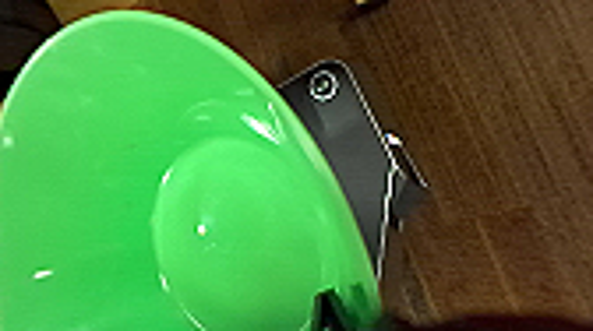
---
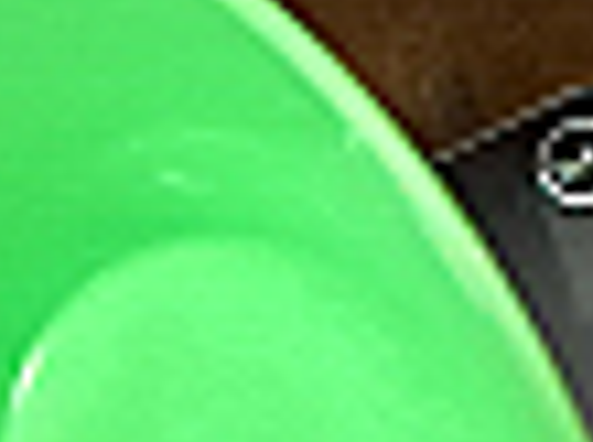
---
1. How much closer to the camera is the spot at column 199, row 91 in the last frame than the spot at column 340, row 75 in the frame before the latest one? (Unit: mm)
439 millimeters
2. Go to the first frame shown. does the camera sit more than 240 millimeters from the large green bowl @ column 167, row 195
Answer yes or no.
no
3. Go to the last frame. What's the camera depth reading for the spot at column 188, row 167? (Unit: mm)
172 millimeters
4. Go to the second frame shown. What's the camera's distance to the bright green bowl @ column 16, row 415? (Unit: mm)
189 millimeters
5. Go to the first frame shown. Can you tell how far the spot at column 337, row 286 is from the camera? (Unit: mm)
143 millimeters
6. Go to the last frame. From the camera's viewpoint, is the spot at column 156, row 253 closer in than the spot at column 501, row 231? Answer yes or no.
yes
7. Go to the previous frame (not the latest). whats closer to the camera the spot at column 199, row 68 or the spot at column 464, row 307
the spot at column 199, row 68
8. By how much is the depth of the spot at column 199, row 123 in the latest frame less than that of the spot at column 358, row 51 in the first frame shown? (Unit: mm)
681 millimeters
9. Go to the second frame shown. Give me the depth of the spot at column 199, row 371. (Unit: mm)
172 millimeters
